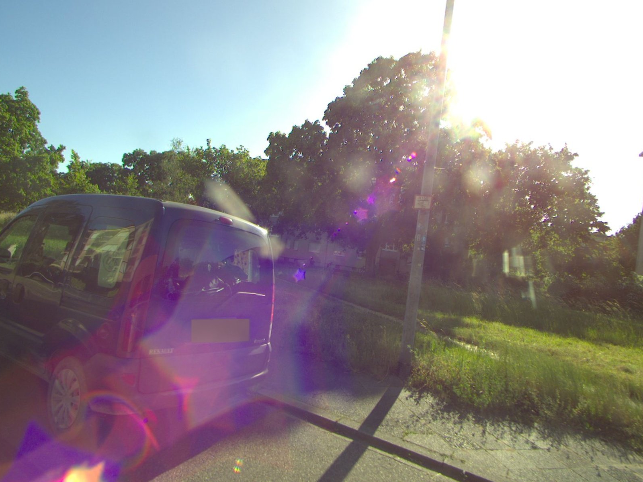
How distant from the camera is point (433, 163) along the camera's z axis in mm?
5451

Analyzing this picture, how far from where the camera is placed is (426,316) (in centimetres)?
1029

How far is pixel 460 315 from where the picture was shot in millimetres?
11937

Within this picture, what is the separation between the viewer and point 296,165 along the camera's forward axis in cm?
2554

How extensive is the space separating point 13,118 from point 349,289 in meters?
40.1

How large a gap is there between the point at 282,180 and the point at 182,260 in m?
26.2

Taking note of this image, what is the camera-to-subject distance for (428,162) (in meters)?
5.43

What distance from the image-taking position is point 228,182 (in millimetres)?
43498

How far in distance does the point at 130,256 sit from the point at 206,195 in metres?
45.9

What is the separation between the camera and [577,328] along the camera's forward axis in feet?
36.5

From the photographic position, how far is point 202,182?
3903 cm

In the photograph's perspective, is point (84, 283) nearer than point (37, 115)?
Yes

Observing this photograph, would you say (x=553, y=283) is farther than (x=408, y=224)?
Yes

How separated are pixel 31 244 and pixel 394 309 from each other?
943cm

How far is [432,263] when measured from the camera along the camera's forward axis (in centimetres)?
4037

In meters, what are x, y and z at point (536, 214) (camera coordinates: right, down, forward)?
(17.08, -2.02, 31.70)

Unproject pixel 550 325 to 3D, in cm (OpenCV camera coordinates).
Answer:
(674, 239, 1168)

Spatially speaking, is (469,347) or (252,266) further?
(469,347)

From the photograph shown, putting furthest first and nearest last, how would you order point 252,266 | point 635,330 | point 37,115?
point 37,115
point 635,330
point 252,266

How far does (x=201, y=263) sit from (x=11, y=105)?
47.4 meters

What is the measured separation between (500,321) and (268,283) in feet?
34.1

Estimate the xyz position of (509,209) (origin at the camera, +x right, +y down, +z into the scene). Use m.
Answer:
(15.34, -2.46, 32.62)

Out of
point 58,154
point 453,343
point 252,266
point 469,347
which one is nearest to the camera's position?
point 252,266
